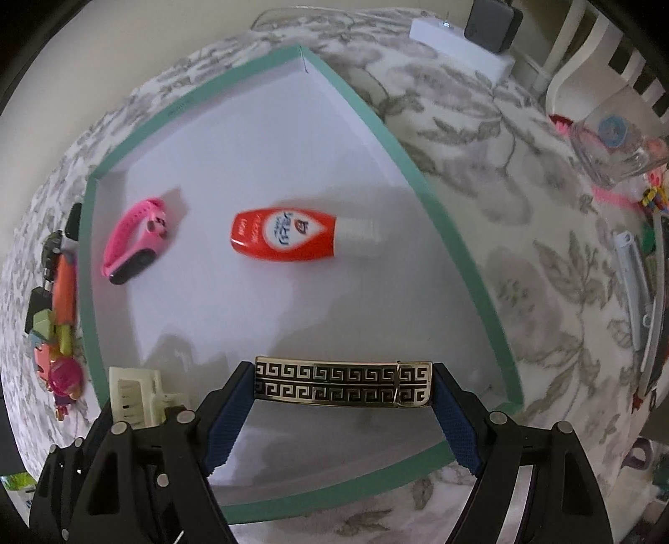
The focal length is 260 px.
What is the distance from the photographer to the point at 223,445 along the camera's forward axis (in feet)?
0.223

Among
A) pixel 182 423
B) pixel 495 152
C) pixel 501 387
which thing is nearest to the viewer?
pixel 182 423

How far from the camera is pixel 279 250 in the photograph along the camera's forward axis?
0.377 feet

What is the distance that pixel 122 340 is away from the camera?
135 mm

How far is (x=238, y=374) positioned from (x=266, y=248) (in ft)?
0.189

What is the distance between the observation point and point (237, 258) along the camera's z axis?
135 mm

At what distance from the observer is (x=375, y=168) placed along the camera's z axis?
0.138 metres

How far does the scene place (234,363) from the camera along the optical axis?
4.98 inches

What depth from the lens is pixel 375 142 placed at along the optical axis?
5.44 inches

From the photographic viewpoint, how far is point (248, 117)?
15.4 centimetres

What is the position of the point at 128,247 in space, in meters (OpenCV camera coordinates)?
(-0.160, -0.036, 0.145)

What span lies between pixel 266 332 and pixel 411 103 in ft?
0.619

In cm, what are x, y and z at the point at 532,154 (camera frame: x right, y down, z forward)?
(15.4, -11.1, 13.7)

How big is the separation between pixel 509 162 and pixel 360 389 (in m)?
0.180

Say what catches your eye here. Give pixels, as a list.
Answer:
- glass cup (618, 141)

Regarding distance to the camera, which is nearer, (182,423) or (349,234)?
(182,423)

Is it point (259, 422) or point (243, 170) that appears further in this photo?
point (243, 170)

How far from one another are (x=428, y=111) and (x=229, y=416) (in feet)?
0.716
